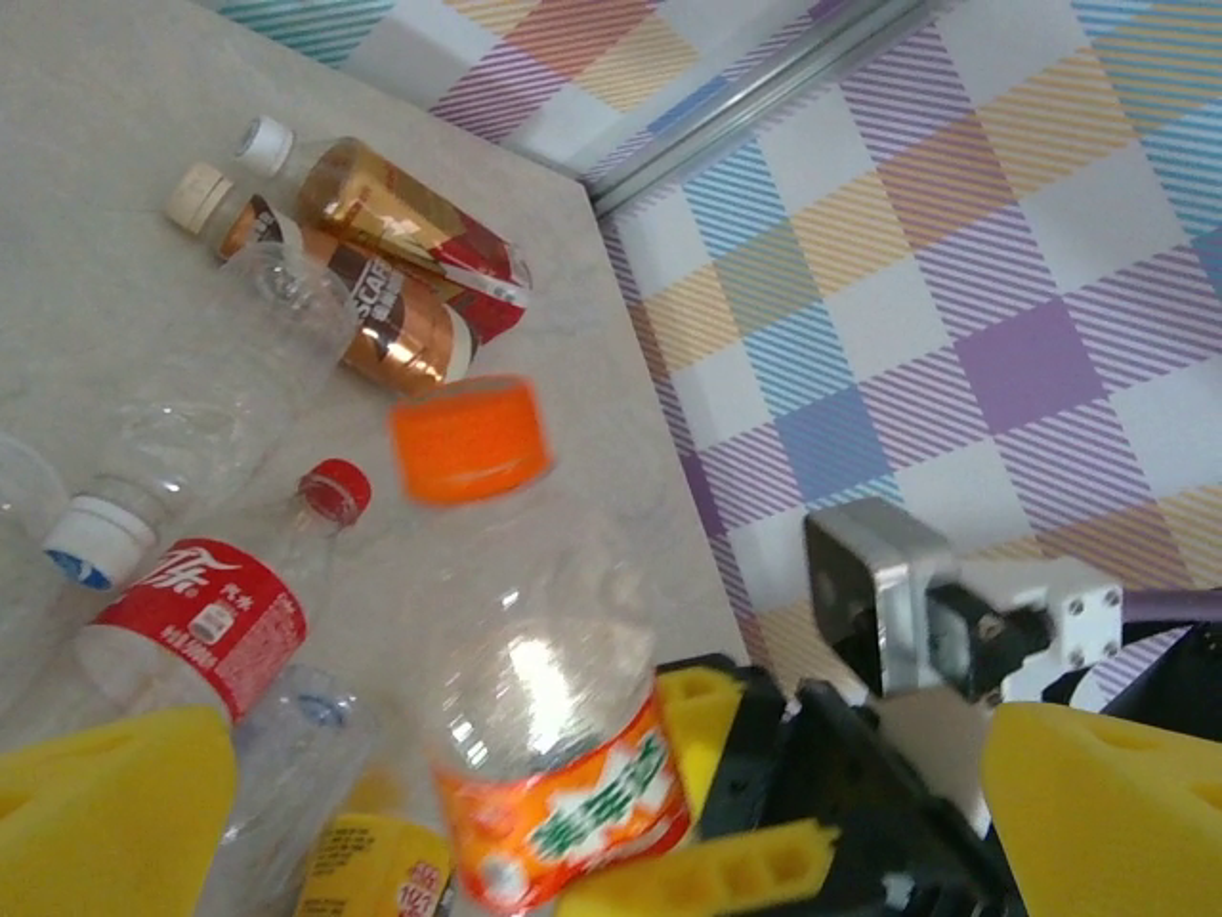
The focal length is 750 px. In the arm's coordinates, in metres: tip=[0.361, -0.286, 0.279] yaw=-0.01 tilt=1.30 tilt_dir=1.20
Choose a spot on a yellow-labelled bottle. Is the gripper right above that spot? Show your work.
Yellow-labelled bottle: pixel (371, 860)
Going straight down, the gripper lands: left of the picture
Offset right in the picture ≈ 0.116 m
Offset up in the picture ≈ 0.027 m
Picture right, in the arm's axes = (cos(yaw), sin(yaw)) = (cos(-0.01), sin(-0.01)) = (1.000, -0.010)
Picture up, in the arm's axes = (-sin(yaw), cos(yaw)) = (0.010, 1.000)
Move = offset right * picture right + offset up * picture up = 0.116 * (1.000, -0.010) + 0.027 * (0.010, 1.000) = (0.116, 0.026) m
New position = tip + move = (0.361, -0.286) + (0.116, 0.026) = (0.477, -0.260) m
Length of the move = sqrt(0.116^2 + 0.026^2) = 0.119 m
Lined up (within 0.02 m)? 0.119 >= 0.02, so no
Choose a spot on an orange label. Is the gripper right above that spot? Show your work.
Orange label: pixel (564, 801)
Going straight down, the gripper lands: left of the picture
Offset right in the picture ≈ 0.047 m
Offset up in the picture ≈ 0.010 m
Picture right, in the arm's axes = (cos(yaw), sin(yaw)) = (cos(-0.01), sin(-0.01)) = (1.000, -0.010)
Picture up, in the arm's axes = (-sin(yaw), cos(yaw)) = (0.010, 1.000)
Move = offset right * picture right + offset up * picture up = 0.047 * (1.000, -0.010) + 0.010 * (0.010, 1.000) = (0.047, 0.010) m
New position = tip + move = (0.361, -0.286) + (0.047, 0.010) = (0.408, -0.276) m
Length of the move = sqrt(0.047^2 + 0.010^2) = 0.048 m
Lined up (within 0.02 m)? 0.048 >= 0.02, so no
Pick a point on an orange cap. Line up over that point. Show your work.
Orange cap: pixel (470, 440)
Going straight down, the gripper lands: left of the picture
Offset right in the picture ≈ -0.004 m
Offset up in the picture ≈ 0.063 m
Picture right, in the arm's axes = (cos(yaw), sin(yaw)) = (cos(-0.01), sin(-0.01)) = (1.000, -0.010)
Picture up, in the arm's axes = (-sin(yaw), cos(yaw)) = (0.010, 1.000)
Move = offset right * picture right + offset up * picture up = -0.004 * (1.000, -0.010) + 0.063 * (0.010, 1.000) = (-0.003, 0.063) m
New position = tip + move = (0.361, -0.286) + (-0.003, 0.063) = (0.358, -0.223) m
Length of the move = sqrt((-0.003)^2 + 0.063^2) = 0.063 m
Lined up before the move (within 0.02 m)? 0.063 >= 0.02, so no
